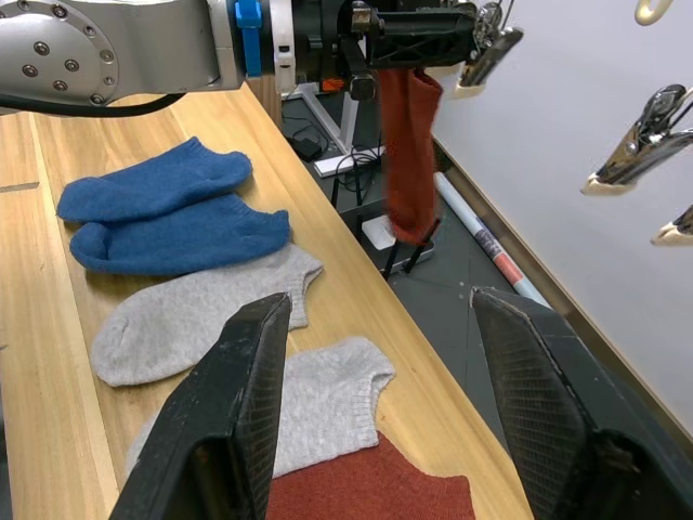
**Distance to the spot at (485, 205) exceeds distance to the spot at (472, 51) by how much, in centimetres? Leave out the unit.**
104.2

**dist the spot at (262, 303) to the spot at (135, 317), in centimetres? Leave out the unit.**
28.1

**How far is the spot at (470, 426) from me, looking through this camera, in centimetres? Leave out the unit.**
29.8

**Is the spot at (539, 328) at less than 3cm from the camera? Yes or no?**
No.

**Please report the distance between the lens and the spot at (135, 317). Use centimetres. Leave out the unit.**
32.4

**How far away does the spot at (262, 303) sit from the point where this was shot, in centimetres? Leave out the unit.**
8.9

